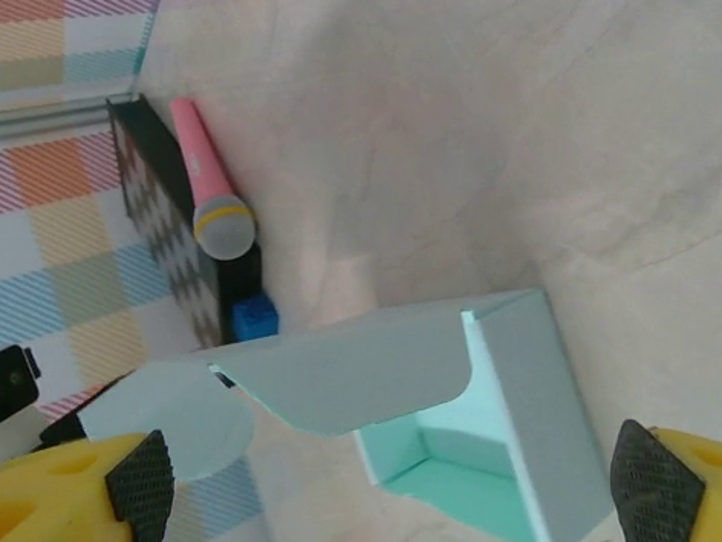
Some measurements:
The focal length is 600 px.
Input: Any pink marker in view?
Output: yes
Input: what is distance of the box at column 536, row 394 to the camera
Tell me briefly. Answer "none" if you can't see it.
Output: About 246 mm from the camera.
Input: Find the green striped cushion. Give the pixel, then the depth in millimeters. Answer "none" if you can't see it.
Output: none
